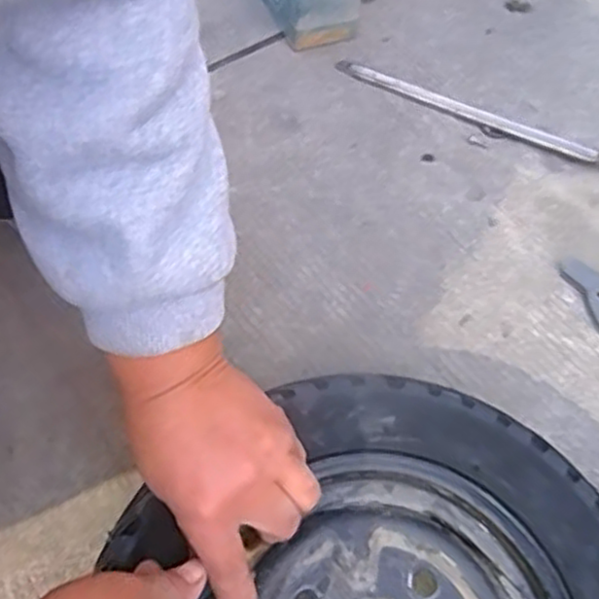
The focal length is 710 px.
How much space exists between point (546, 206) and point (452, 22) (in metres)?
0.264

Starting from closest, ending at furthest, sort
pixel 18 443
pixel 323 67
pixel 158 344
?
pixel 158 344, pixel 18 443, pixel 323 67

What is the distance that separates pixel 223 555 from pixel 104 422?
0.623 ft

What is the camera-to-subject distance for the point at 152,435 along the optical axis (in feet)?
1.225

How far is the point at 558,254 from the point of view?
61.9 cm

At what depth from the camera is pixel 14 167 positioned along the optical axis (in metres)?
0.312

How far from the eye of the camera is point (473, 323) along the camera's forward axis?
1.911ft

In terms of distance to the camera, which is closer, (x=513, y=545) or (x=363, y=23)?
(x=513, y=545)

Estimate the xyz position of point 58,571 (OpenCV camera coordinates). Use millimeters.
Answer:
(-154, 172, 477)

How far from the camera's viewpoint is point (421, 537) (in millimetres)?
450

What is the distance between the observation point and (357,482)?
0.459 m

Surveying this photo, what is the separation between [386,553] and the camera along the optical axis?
448 mm

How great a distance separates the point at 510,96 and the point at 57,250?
542 millimetres

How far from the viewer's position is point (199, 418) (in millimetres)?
375

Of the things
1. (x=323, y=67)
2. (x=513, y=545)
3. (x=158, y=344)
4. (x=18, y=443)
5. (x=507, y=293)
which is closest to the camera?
(x=158, y=344)

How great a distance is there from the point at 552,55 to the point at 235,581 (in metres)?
0.639

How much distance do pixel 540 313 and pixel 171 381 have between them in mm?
341

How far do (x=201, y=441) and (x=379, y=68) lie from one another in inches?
19.81

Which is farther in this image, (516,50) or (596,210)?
(516,50)

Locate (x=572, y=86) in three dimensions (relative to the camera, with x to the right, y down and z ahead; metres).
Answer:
(0.289, -0.227, 0.733)

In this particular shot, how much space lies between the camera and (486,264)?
2.009ft

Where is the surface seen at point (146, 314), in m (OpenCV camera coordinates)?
(-0.075, 0.006, 0.352)

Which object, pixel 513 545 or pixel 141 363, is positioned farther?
pixel 513 545
